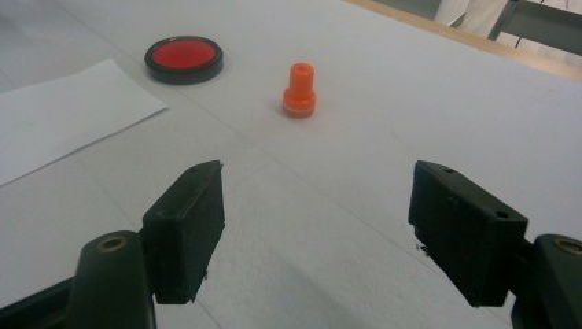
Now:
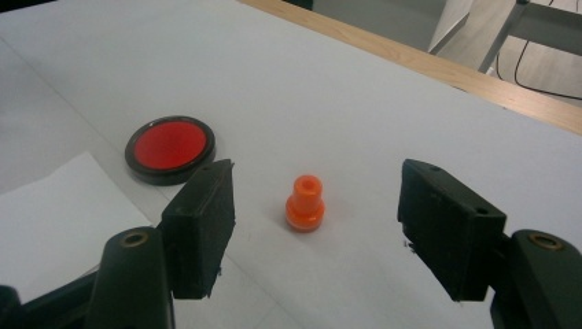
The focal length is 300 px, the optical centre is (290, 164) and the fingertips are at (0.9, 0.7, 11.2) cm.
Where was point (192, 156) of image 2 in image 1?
[203, 63]
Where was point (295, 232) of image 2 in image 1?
[292, 117]
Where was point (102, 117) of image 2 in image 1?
[123, 38]
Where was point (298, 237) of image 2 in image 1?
[294, 121]
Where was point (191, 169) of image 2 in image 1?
[203, 71]
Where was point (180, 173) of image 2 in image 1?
[193, 73]
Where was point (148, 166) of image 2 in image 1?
[165, 66]
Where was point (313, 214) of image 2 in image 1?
[305, 98]
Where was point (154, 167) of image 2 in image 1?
[170, 67]
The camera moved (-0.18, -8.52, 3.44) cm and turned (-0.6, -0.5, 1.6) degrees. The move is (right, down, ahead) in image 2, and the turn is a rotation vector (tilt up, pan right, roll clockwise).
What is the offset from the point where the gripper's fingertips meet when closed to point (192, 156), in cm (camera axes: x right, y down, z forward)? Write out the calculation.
In image 1: (203, 63)
Lens distortion: small
Without the rotation = (203, 63) rotated by (0.6, 0.5, -1.6) degrees = (203, 62)
Parallax in y = 62 − 156 = -94 px
Pixels from centre = 62 − 164 = -102 px
Depth = (focal length × move down − pixels from centre × move ahead) ÷ parallax = (300 × (-8.52) − (-102) × 3.44) ÷ (-94) = (-2556 − (-350.88)) ÷ (-94) = -2205.12 ÷ (-94) = 23.5 cm
Right of the camera = (x − centre x) × depth ÷ focal length = (192 − 290) × 23.5 ÷ 300 = -7.7 cm
Down from the camera = (y − centre y) × depth ÷ focal length = (156 − 164) × 23.5 ÷ 300 = -0.6 cm
From the fingertips = (right, down, depth) − fingertips = (-7.7, -0.6, 23.5) − (0.9, 0.7, 11.2) = (-8.6, -1.3, 12.3) cm
Would the fingertips close on that exact spot? no
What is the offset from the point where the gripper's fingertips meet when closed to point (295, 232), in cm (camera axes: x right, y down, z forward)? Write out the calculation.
In image 1: (292, 117)
Lens distortion: small
Without the rotation = (292, 117) rotated by (0.6, 0.5, -1.6) degrees = (293, 114)
Parallax in y = 114 − 232 = -118 px
Pixels from centre = 114 − 164 = -50 px
Depth = (focal length × move down − pixels from centre × move ahead) ÷ parallax = (300 × (-8.52) − (-50) × 3.44) ÷ (-118) = (-2556 − (-172)) ÷ (-118) = -2384 ÷ (-118) = 20.2 cm
Right of the camera = (x − centre x) × depth ÷ focal length = (295 − 290) × 20.2 ÷ 300 = 0.3 cm
Down from the camera = (y − centre y) × depth ÷ focal length = (232 − 164) × 20.2 ÷ 300 = 4.6 cm
From the fingertips = (right, down, depth) − fingertips = (0.3, 4.6, 20.2) − (0.9, 0.7, 11.2) = (-0.6, 3.9, 9.0) cm
Would the fingertips close on that exact spot? no
